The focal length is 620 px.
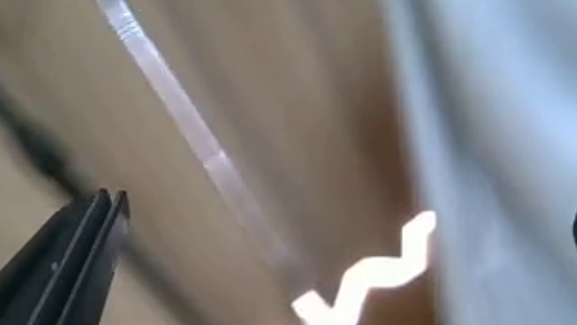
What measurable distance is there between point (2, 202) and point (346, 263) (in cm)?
57.7

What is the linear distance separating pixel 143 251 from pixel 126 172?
0.421 feet

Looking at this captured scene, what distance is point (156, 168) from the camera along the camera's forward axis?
79.7 cm

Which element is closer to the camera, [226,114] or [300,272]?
[226,114]

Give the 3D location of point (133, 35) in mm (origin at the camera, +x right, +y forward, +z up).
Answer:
(-167, 694, 137)

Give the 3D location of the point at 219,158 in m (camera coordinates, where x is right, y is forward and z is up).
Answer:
(-0.090, 0.827, 0.003)

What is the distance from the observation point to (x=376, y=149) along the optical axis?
964 mm

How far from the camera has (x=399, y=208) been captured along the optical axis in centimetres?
106.3

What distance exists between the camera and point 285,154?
2.903 feet

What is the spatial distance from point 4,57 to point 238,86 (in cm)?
26.9

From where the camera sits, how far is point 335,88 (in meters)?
0.867

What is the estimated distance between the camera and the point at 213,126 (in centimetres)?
79.8

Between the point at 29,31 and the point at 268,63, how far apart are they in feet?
0.921

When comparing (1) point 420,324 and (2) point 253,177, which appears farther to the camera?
(1) point 420,324

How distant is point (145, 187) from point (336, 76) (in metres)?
0.297

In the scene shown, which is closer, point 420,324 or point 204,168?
point 204,168

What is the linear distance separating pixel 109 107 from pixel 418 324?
2.268 feet

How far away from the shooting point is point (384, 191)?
3.361ft

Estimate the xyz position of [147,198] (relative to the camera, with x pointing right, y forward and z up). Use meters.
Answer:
(-0.185, 0.818, -0.049)

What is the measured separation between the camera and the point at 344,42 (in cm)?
83.8

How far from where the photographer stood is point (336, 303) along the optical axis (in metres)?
1.116
